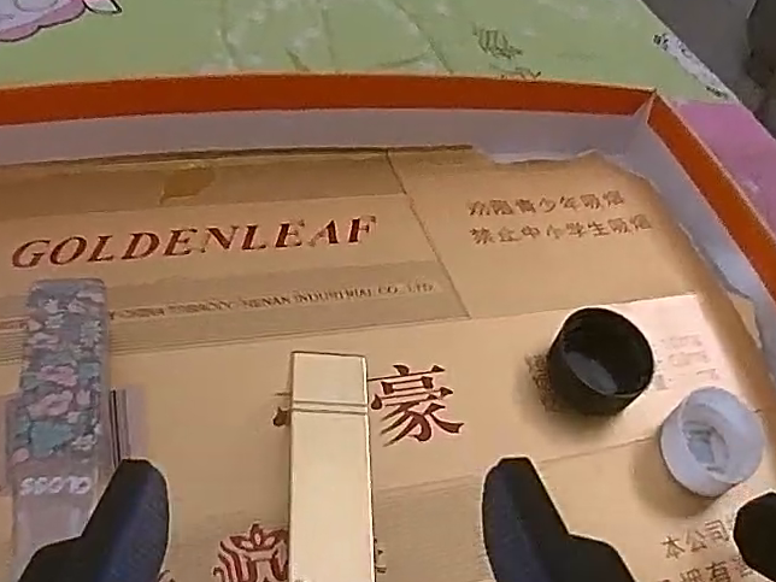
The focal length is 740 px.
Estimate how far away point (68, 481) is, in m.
0.146
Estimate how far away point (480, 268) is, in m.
0.232
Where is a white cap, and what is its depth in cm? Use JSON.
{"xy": [710, 440], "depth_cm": 18.5}
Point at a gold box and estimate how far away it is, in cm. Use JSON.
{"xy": [335, 576], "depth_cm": 14.3}
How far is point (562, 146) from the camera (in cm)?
28.2
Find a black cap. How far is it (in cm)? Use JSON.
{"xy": [595, 358], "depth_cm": 20.6}
